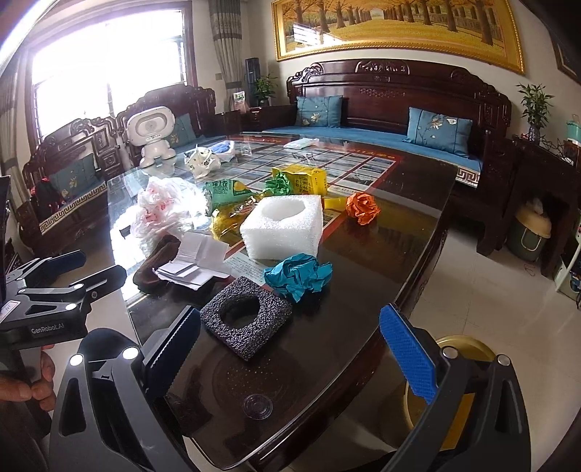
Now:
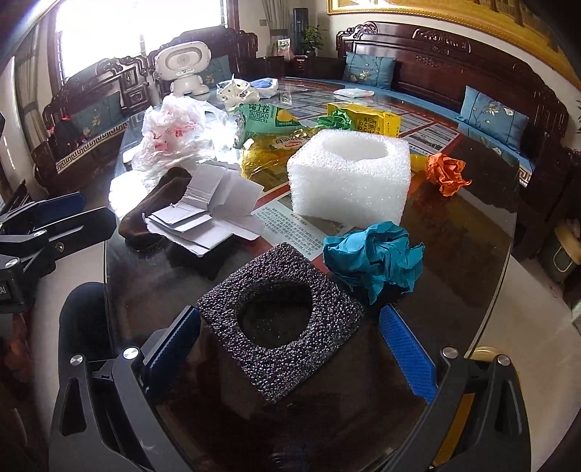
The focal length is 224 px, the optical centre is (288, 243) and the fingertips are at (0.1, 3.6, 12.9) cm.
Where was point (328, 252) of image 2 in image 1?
[266, 276]
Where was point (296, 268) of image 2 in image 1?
[249, 288]
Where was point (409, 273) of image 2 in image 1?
[320, 281]
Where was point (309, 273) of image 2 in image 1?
[256, 290]
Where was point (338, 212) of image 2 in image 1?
[275, 254]
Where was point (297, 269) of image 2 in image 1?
[250, 289]
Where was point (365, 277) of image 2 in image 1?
[288, 287]
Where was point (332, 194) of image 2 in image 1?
[268, 244]
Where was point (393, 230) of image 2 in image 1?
[306, 258]
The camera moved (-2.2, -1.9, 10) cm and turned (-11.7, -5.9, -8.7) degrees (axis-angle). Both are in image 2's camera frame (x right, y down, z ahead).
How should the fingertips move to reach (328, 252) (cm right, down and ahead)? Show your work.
Same point in image 1: (266, 276)
Lens distortion: small
Corrected for the turn = (266, 276) rotated by (11.7, 5.9, 8.7) degrees = (288, 228)
Disparity in x = 288 - 328 = -40 px
Pixels from centre = 288 - 288 = 0 px
Depth = (focal length * move right - pixels from centre * move ahead) / disparity = (224 * (-2.2) - 0 * 10) / (-40) = (-492.8 - 0) / (-40) = -492.8 / (-40) = 12.3 cm
Right of the camera = (x - centre x) * depth / focal length = (328 - 288) * 12.3 / 224 = 2.2 cm
Down from the camera = (y - centre y) * depth / focal length = (252 - 243) * 12.3 / 224 = 0.5 cm
From the fingertips = (right, down, depth) - fingertips = (2.2, 0.5, 12.3) - (0.1, 3.6, 12.9) = (2.1, -3.1, -0.6) cm
Would closing now pinch that exact spot? no
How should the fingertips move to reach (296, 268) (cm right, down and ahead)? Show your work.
Same point in image 1: (249, 288)
Lens distortion: too large to triangulate
Depth by eye: about 12.3 cm
Right of the camera = (x - centre x) * depth / focal length = (296 - 288) * 12.3 / 224 = 0.4 cm
Down from the camera = (y - centre y) * depth / focal length = (268 - 243) * 12.3 / 224 = 1.4 cm
From the fingertips = (right, down, depth) - fingertips = (0.4, 1.4, 12.3) - (0.1, 3.6, 12.9) = (0.3, -2.2, -0.6) cm
Would closing now pinch that exact spot? no
